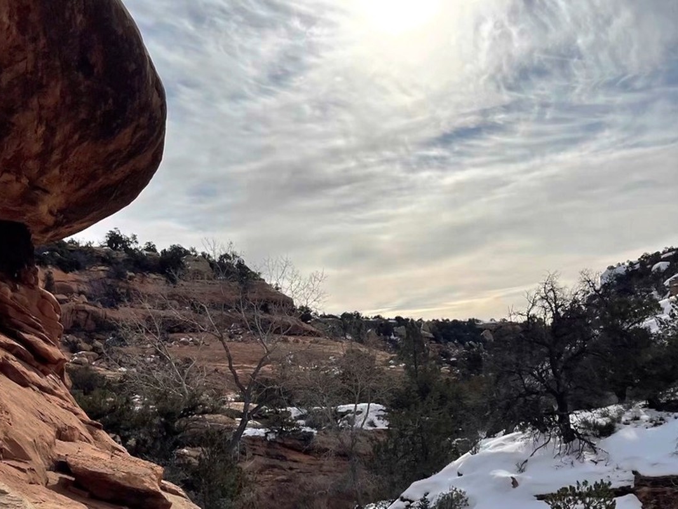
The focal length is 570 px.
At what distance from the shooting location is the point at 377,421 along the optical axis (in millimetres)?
23848

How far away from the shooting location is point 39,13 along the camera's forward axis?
388cm

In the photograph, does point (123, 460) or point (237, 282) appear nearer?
point (123, 460)

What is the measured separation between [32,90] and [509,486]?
13.3 meters

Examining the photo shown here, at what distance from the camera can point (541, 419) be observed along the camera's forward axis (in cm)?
1529

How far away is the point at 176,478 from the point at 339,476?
344 inches

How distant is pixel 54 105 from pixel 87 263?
38.7 metres

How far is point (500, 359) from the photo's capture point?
16953mm

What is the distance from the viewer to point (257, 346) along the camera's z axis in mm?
32315

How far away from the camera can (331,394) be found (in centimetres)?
2235

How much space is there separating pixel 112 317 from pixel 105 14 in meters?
31.8

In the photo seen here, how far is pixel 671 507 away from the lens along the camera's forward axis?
38.6ft

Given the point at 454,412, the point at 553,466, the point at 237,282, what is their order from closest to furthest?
the point at 553,466, the point at 454,412, the point at 237,282

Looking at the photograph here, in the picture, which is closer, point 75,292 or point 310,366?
point 310,366

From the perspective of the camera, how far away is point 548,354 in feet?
53.4

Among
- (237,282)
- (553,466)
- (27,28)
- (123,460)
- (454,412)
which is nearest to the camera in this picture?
(27,28)

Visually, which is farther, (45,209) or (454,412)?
(454,412)

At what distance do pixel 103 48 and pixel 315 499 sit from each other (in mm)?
17244

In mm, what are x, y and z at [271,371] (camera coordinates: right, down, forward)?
(-3380, 5809, 28383)

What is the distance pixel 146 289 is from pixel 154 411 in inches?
993

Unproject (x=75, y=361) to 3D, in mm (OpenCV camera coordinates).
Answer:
(-12154, 4917, 25796)

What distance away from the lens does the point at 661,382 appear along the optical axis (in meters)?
16.0

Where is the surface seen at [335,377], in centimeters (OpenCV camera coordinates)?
(-18, 505, 2356)
